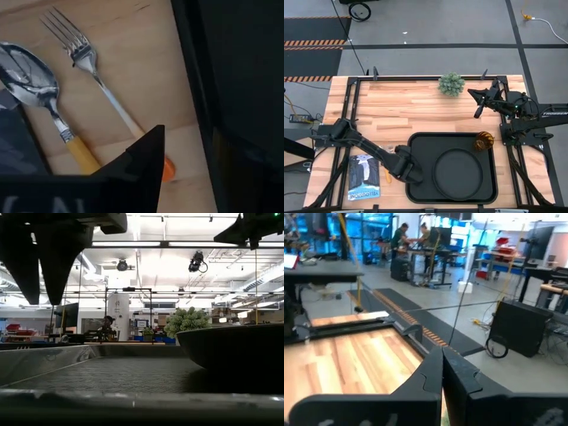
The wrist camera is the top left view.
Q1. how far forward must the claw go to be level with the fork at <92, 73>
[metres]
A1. Something like 0.076m.

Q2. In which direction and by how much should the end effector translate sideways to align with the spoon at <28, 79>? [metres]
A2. Something like 0.132m to the left.

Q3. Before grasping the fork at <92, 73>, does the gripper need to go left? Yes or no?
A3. Yes

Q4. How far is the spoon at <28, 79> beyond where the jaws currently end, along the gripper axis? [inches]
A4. Approx. 2.7in.

